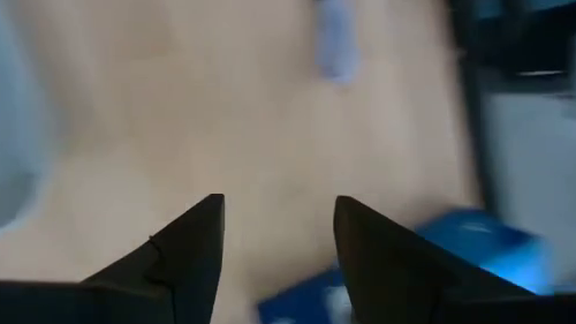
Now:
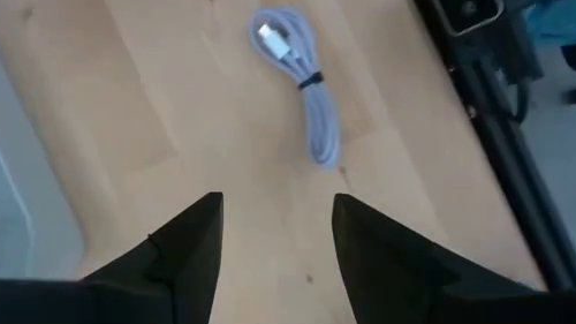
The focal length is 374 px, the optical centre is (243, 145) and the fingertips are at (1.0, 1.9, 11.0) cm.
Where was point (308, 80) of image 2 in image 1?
out of view
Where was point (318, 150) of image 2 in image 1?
[327, 64]
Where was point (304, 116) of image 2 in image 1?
[317, 28]
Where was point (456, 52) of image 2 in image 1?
out of view
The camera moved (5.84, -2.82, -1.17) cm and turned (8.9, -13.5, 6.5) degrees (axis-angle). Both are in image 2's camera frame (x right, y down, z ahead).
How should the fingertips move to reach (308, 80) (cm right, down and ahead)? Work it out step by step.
Same point in image 1: out of view, so can't triangulate
Depth ~ 23.9 cm
Right of the camera = (x - centre x) * depth / focal length = (308 - 243) * 23.9 / 374 = 4.2 cm
Down from the camera = (y - centre y) * depth / focal length = (80 - 145) * 23.9 / 374 = -4.2 cm
From the fingertips = (right, down, depth) - fingertips = (4.2, -4.2, 23.9) - (1.0, 1.9, 11.0) = (3.2, -6.1, 12.9) cm
Is that point where the fingertips would close? no
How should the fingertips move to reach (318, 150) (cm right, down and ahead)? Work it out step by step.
Same point in image 1: (327, 64)
Lens distortion: small
With the camera's turn undone = (327, 64) rotated by (-8.9, 13.5, -6.5) degrees = (416, 105)
Disparity in x = 416 - 318 = 98 px
Pixels from centre = 416 - 243 = 173 px
Depth = (focal length * move right - pixels from centre * move ahead) / disparity = (374 * 5.84 - 173 * (-1.17)) / 98 = (2184.16 - (-202.41)) / 98 = 2386.57 / 98 = 24.4 cm
Right of the camera = (x - centre x) * depth / focal length = (318 - 243) * 24.4 / 374 = 4.9 cm
Down from the camera = (y - centre y) * depth / focal length = (150 - 145) * 24.4 / 374 = 0.3 cm
From the fingertips = (right, down, depth) - fingertips = (4.9, 0.3, 24.4) - (1.0, 1.9, 11.0) = (3.9, -1.6, 13.4) cm
Is that point where the fingertips would close? no
